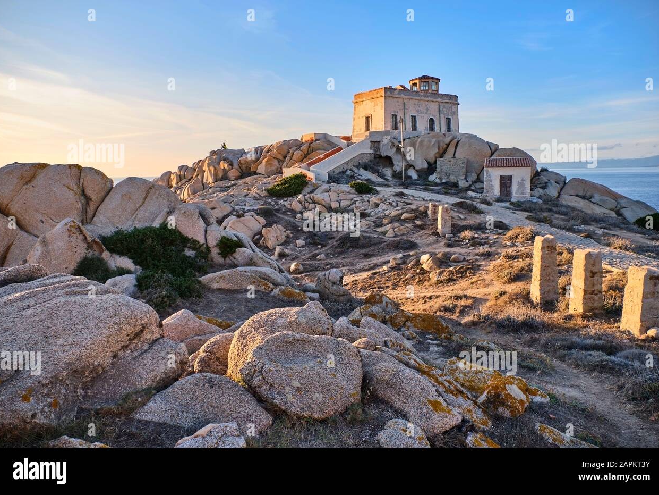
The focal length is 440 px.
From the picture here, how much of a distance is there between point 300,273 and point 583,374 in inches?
591

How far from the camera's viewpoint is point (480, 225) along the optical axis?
84.2 ft

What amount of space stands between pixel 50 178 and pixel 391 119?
1507 inches

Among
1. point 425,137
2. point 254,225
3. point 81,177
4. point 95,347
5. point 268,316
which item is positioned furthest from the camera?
point 425,137

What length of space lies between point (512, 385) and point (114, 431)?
526cm

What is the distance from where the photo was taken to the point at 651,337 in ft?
35.7

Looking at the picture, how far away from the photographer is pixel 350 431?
4655 millimetres

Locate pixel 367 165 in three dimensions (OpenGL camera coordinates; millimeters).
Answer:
(3848, 8338, -45108)

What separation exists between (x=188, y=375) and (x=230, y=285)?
772 cm

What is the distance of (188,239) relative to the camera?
1547 centimetres

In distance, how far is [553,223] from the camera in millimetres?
25959

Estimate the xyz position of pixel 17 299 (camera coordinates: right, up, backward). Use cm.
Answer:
(-409, -67, -581)

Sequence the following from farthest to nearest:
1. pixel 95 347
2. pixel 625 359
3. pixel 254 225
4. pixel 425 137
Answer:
1. pixel 425 137
2. pixel 254 225
3. pixel 625 359
4. pixel 95 347

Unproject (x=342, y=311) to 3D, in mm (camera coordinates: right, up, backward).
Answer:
(385, -1933, -13327)

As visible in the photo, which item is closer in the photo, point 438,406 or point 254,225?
point 438,406

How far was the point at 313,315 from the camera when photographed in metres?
6.78

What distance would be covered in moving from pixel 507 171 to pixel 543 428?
3342cm

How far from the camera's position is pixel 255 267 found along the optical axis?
564 inches

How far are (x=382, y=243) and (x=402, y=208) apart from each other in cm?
503

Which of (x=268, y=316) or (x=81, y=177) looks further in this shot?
(x=81, y=177)

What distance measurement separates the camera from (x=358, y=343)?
268 inches

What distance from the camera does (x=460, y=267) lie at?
19.5 metres

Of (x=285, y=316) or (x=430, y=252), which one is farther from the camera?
(x=430, y=252)
